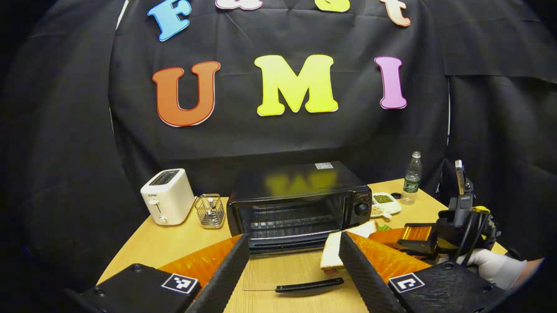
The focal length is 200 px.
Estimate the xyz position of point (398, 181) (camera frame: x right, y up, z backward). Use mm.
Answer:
(514, -125, -738)

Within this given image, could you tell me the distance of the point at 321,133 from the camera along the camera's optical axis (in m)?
0.782

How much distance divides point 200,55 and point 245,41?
0.198m

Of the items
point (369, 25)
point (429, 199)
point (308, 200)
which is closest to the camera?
point (308, 200)

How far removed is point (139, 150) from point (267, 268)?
0.777 m

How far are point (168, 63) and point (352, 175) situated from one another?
85.4 cm

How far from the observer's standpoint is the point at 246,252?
13.6 cm

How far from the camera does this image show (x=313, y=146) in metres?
0.791

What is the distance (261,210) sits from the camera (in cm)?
57.2

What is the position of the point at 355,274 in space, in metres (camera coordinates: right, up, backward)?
(0.047, -0.086, -0.099)

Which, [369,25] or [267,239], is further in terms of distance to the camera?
[369,25]

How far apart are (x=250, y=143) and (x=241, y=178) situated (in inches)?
11.49

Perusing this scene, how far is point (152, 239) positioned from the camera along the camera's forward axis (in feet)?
1.546

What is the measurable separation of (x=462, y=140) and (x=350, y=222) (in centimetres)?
79.6

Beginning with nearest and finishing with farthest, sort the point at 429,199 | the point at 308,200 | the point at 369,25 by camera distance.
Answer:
the point at 308,200, the point at 429,199, the point at 369,25

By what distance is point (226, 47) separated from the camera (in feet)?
2.228

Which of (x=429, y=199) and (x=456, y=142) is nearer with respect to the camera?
(x=429, y=199)

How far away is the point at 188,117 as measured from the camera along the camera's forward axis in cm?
73.1

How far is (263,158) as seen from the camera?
787mm

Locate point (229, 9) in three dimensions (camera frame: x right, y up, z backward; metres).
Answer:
(-0.233, 0.711, -0.610)

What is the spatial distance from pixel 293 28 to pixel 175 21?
54.9 cm

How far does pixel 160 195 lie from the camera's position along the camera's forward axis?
0.511 m

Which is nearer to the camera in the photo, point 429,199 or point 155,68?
point 429,199
